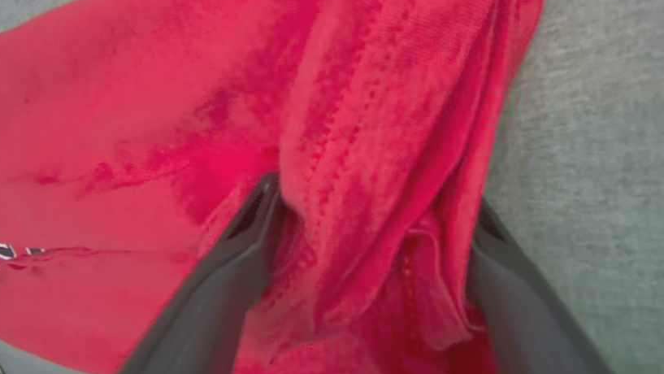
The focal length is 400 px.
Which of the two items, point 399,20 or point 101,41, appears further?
point 101,41

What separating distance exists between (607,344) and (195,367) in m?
0.09

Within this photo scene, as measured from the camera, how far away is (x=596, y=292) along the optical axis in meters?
0.09

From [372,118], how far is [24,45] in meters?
0.15

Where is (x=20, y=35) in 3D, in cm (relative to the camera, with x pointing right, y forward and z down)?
(-12.2, 15.2, -5.9)

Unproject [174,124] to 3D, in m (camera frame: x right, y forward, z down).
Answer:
(-0.046, 0.117, -0.018)

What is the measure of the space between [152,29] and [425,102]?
0.09 m

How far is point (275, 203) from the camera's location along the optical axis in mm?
91

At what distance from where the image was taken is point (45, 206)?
0.549 ft

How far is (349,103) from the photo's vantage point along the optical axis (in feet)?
0.27

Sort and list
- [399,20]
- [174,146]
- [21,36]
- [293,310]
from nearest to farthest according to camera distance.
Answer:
[399,20], [293,310], [174,146], [21,36]

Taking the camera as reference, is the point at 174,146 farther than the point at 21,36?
No

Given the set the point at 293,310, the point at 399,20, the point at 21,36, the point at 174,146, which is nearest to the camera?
the point at 399,20

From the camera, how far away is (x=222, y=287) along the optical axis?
74 mm

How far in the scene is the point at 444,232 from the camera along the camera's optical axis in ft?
0.28

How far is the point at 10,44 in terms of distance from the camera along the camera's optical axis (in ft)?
0.51

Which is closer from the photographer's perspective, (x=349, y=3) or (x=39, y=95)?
(x=349, y=3)

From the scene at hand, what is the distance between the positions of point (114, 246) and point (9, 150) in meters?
0.07

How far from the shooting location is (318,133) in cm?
8.5

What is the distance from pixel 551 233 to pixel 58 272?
19.1 centimetres

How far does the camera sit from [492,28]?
2.88 inches

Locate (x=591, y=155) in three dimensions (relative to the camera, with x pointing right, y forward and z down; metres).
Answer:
(0.053, 0.078, -0.006)

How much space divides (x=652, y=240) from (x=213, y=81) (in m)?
0.11
